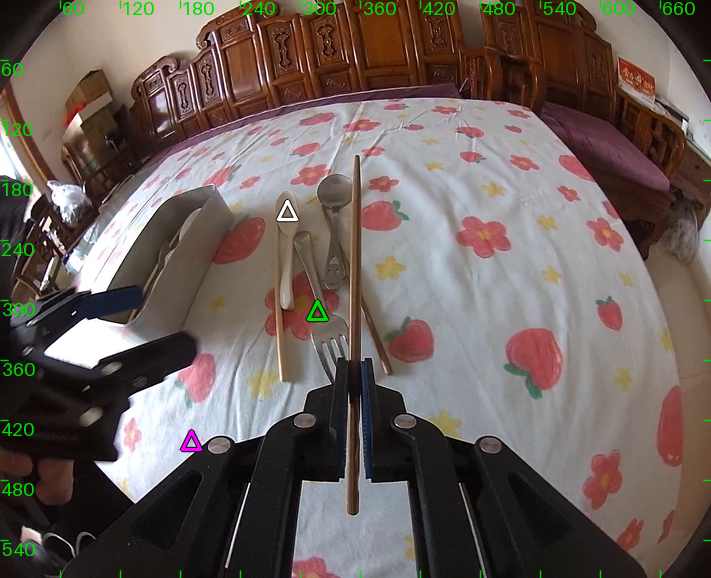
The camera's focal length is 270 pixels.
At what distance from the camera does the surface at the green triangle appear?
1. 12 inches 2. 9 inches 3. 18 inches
2. 9 inches
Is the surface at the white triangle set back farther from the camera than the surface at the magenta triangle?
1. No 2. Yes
2. Yes
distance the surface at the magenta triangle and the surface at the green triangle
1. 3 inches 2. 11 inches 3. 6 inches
3. 6 inches
